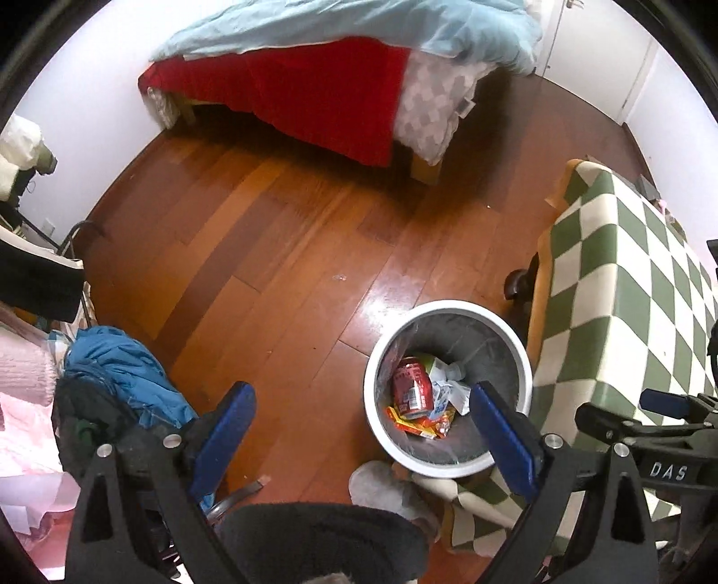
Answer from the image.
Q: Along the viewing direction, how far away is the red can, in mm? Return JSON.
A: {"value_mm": 454}
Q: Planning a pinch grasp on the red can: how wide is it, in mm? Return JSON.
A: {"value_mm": 69}
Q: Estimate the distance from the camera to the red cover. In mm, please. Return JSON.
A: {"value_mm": 579}
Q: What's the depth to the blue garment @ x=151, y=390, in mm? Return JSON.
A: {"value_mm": 455}
